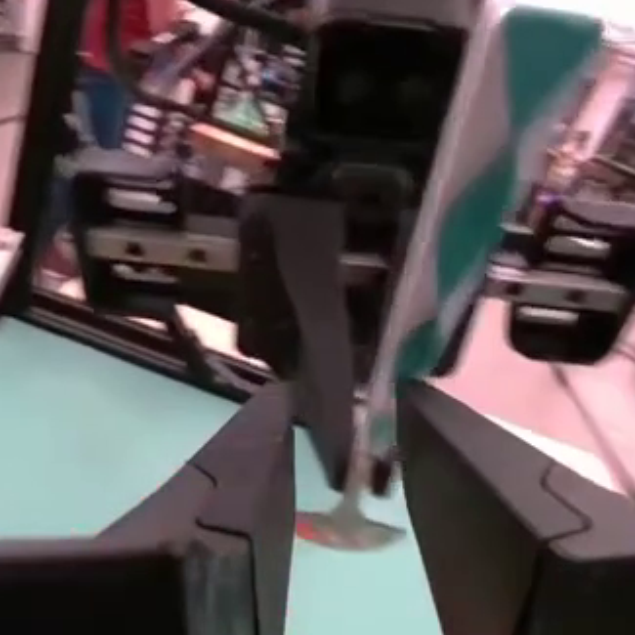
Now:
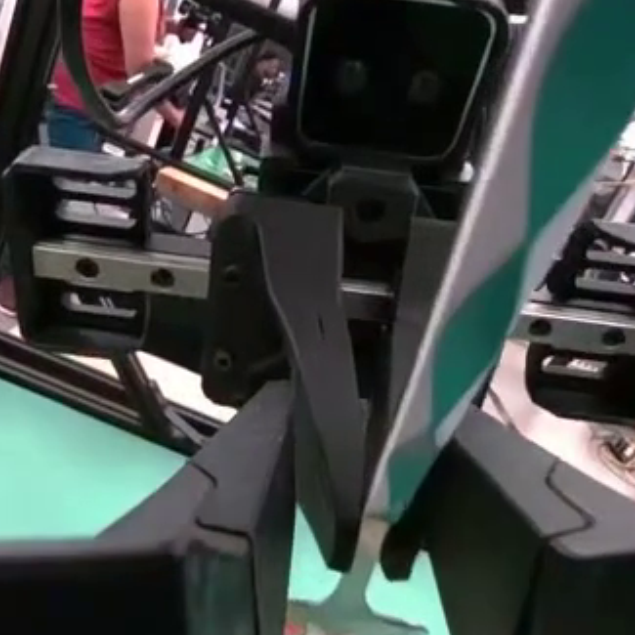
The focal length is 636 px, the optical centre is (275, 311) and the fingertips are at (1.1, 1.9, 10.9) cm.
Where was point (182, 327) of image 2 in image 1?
[216, 288]
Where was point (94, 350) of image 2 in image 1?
[141, 311]
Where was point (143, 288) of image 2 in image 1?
[181, 263]
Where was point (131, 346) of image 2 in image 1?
[173, 304]
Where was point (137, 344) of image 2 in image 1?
[178, 301]
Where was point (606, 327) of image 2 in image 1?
[569, 288]
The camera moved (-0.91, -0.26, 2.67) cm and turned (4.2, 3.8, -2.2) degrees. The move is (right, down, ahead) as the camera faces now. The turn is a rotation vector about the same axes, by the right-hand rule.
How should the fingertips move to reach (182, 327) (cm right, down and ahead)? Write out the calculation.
Match in image 1: (216, 288)
Lens distortion: small
With the camera's turn undone = (216, 288) rotated by (-4.2, -3.8, 2.2) degrees = (173, 332)
Disparity in x = 173 - 182 = -9 px, too small to triangulate
Estimated depth: about 18.7 cm
Right of the camera = (x - centre x) * depth / focal length = (182 - 275) * 18.7 / 636 = -2.7 cm
Down from the camera = (y - centre y) * depth / focal length = (327 - 311) * 18.7 / 636 = 0.5 cm
Offset = (right, down, depth) - fingertips = (-2.7, 0.5, 18.7) - (1.1, 1.9, 10.9) = (-3.8, -1.4, 7.8) cm
Is that point where the fingertips would close? no
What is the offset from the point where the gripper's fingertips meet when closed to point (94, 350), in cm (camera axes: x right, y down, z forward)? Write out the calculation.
Match in image 1: (141, 311)
Lens distortion: small
With the camera's turn undone = (141, 311) rotated by (-4.2, -3.8, 2.2) degrees = (95, 352)
Disparity in y = 352 - 350 = 2 px, too small to triangulate
Estimated depth: about 18.6 cm
Right of the camera = (x - centre x) * depth / focal length = (94 - 275) * 18.6 / 636 = -5.3 cm
Down from the camera = (y - centre y) * depth / focal length = (350 - 311) * 18.6 / 636 = 1.1 cm
Offset = (right, down, depth) - fingertips = (-5.3, 1.1, 18.6) - (1.1, 1.9, 10.9) = (-6.4, -0.8, 7.7) cm
Is that point where the fingertips would close? no
